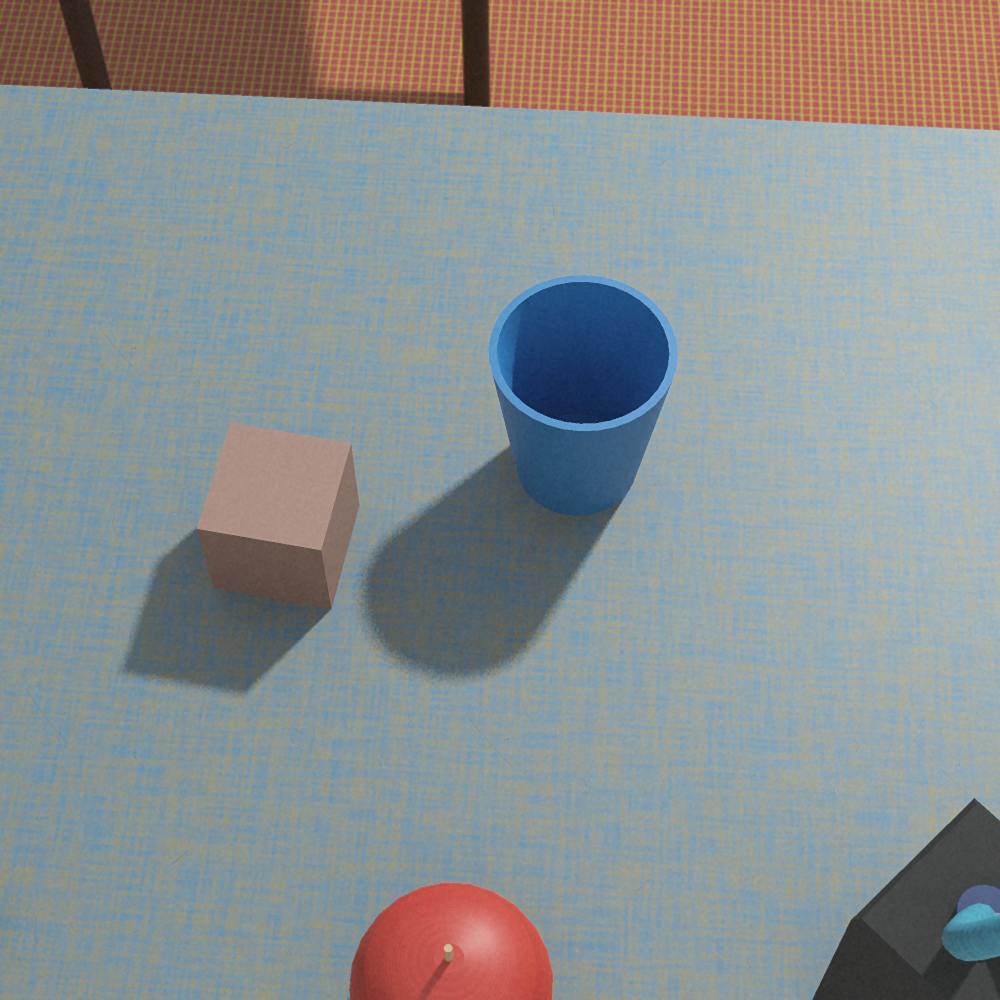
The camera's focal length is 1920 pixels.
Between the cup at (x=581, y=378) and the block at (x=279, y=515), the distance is 13 centimetres.
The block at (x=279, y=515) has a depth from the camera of 69 centimetres.
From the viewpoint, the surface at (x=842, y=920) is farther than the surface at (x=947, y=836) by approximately 9 centimetres.
